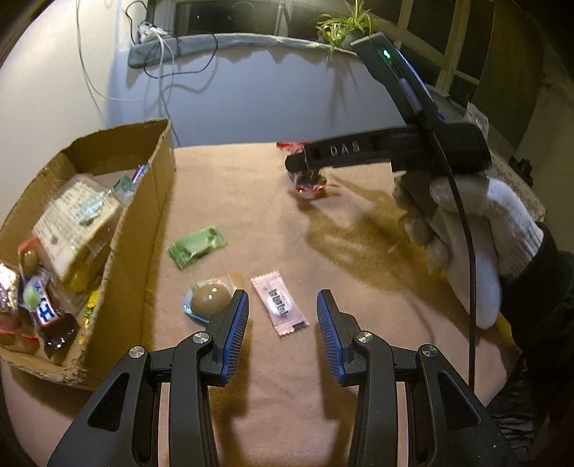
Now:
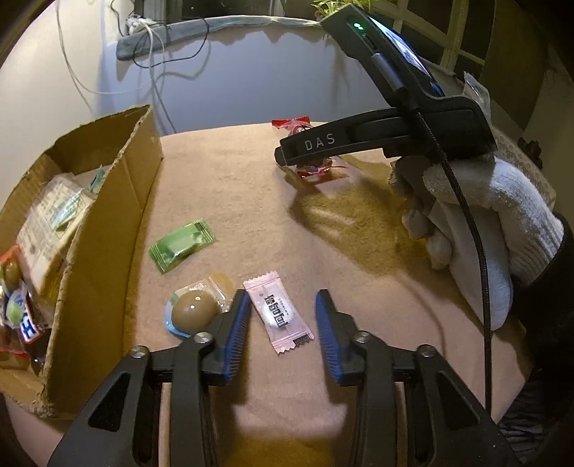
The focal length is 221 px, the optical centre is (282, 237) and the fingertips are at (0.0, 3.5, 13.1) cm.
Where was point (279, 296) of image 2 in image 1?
[280, 290]
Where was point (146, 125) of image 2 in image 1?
[166, 139]
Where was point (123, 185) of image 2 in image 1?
[149, 191]
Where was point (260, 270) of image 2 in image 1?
[265, 269]
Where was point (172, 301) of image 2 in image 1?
[193, 290]
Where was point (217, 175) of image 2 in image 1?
[226, 188]
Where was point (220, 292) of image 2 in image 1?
[233, 286]
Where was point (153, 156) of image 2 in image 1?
[169, 167]
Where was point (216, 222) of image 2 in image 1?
[227, 229]
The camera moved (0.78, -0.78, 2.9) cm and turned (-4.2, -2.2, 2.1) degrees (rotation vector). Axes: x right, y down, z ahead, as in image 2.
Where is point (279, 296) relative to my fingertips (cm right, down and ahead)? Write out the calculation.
In image 1: (280, 290)
Lens distortion: small
With the camera's turn undone = (280, 290) rotated by (4.2, 2.2, -2.1) degrees = (290, 273)
Parallax in y = 273 − 296 = -23 px
Pixels from centre = 273 − 237 = 36 px
Depth = (focal length × move down − pixels from centre × move ahead) / parallax = (221 × (-0.78) − 36 × 2.9) / (-23) = (-172.38 − 104.4) / (-23) = -276.78 / (-23) = 12.0 cm
Right of the camera = (x − centre x) × depth / focal length = (279 − 282) × 12.0 / 221 = -0.2 cm
Down from the camera = (y − centre y) × depth / focal length = (296 − 237) × 12.0 / 221 = 3.2 cm
From the fingertips = (right, down, depth) − fingertips = (-0.2, 3.2, 12.0) − (0.0, 3.5, 13.1) = (-0.2, -0.3, -1.1) cm
Between the fingers? yes
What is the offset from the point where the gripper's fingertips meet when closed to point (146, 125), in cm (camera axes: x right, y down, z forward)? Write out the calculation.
In image 1: (166, 139)
Lens distortion: too large to triangulate
Depth ≈ 14.4 cm
Right of the camera ≈ -11.7 cm
Down from the camera ≈ -9.6 cm
From the fingertips = (right, down, depth) − fingertips = (-11.7, -9.6, 14.4) − (0.0, 3.5, 13.1) = (-11.7, -13.1, 1.3) cm
Between the fingers? no
